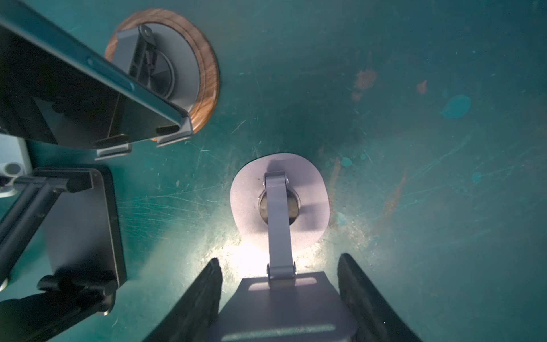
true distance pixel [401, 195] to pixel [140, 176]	9 inches
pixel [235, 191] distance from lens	7 inches
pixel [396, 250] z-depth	6 inches
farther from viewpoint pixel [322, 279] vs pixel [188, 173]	pixel [188, 173]
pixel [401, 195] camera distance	6 inches
